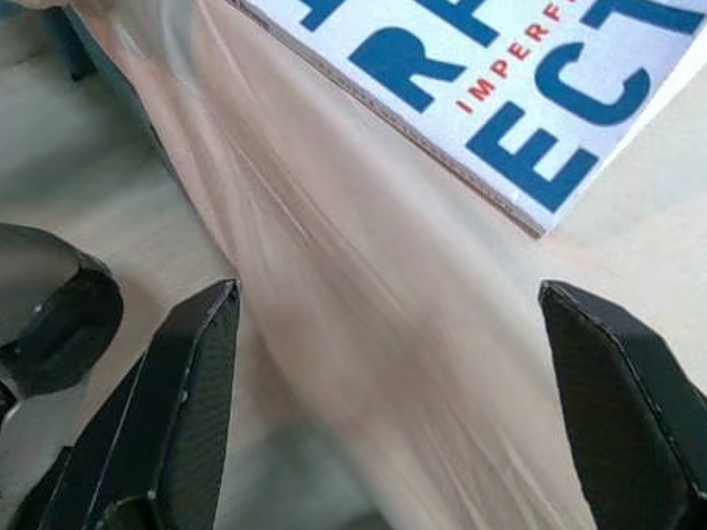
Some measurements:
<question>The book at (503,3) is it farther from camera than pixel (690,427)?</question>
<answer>yes</answer>
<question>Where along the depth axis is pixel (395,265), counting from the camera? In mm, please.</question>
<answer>Roughly 239 mm from the viewpoint.</answer>
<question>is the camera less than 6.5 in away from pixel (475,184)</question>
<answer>no</answer>
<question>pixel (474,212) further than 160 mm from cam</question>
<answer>yes</answer>
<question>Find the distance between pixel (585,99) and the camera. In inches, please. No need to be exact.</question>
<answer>That's 9 in.</answer>
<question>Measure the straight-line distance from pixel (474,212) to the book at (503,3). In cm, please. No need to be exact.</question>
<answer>About 9 cm.</answer>
